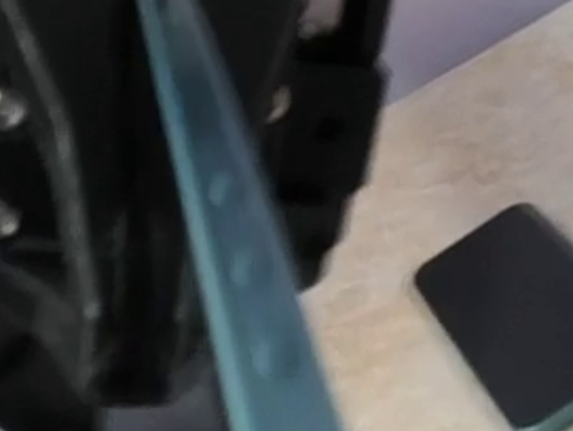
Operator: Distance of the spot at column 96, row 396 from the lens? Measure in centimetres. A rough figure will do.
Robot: Roughly 13 centimetres.
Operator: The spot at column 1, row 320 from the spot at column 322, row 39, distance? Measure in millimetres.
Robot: Roughly 360 millimetres.
